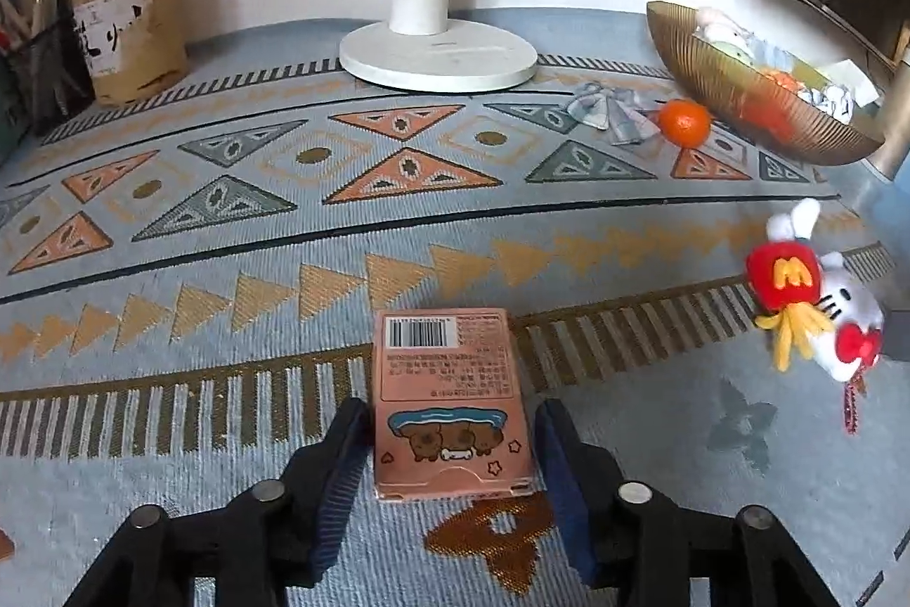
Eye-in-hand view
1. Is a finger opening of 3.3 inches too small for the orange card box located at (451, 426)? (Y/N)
N.
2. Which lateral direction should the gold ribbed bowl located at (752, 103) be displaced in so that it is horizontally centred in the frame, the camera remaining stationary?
Left.
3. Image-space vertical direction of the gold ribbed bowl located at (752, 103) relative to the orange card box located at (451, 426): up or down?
Up.
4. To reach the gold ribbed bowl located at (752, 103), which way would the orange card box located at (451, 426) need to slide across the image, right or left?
Right.
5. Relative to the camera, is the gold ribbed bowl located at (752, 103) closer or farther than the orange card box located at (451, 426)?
Farther.
